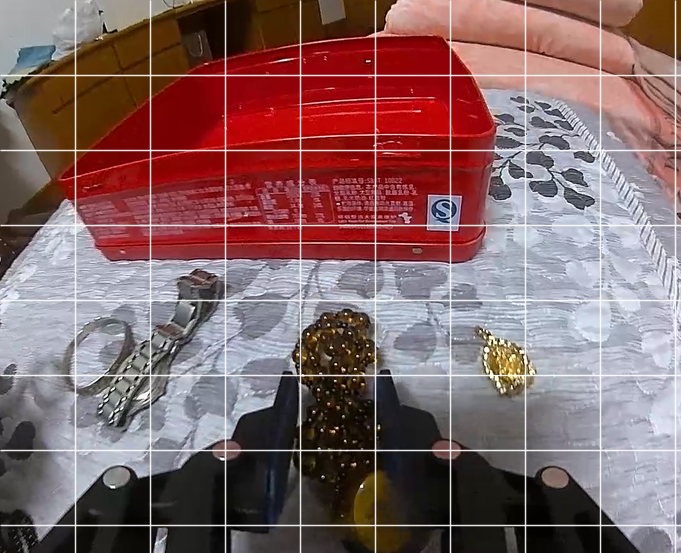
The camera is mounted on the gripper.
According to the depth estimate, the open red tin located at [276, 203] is 16 cm from the camera.
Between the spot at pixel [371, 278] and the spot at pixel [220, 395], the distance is 9 cm.
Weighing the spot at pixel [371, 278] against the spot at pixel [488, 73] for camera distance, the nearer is the spot at pixel [371, 278].
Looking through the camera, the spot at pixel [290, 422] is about 9 cm away.
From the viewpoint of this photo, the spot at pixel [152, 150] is 27 cm away.
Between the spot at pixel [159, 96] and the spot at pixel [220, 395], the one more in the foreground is the spot at pixel [220, 395].
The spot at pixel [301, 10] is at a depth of 208 cm.
